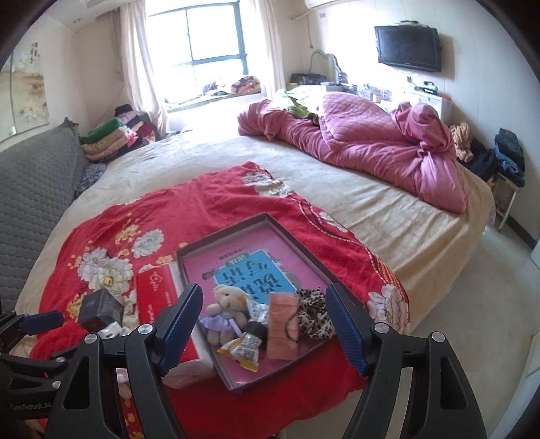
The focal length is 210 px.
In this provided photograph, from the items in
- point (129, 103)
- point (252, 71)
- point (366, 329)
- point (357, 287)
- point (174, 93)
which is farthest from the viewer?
point (252, 71)

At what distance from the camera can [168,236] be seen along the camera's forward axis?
1.673 feet

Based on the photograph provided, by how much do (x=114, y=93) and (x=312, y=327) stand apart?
3135 mm

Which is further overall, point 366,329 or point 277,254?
point 277,254

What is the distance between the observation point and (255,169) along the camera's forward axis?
0.739 metres

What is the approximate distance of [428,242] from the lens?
0.372 meters

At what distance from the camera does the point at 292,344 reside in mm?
249

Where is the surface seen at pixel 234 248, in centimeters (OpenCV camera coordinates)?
(-6.7, 3.7, 44.3)

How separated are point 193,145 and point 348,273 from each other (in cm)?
123.8

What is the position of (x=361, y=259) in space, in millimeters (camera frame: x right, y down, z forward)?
(181, 54, 366)

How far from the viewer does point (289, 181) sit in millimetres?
667

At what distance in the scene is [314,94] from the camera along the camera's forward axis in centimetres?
108.1

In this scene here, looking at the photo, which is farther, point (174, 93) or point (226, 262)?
point (174, 93)

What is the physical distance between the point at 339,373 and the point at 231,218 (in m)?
0.427

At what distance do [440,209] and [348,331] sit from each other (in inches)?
25.09

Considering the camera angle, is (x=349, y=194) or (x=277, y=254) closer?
(x=277, y=254)

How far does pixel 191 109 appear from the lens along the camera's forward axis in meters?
2.430

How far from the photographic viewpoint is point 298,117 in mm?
971

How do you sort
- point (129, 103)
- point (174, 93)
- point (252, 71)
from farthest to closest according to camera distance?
point (252, 71) → point (174, 93) → point (129, 103)

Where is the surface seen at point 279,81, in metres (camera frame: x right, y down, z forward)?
(0.205, -2.202, 2.491)

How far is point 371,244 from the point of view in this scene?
40.7cm

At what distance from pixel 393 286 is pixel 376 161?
0.455 metres

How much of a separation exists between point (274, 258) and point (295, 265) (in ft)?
0.143
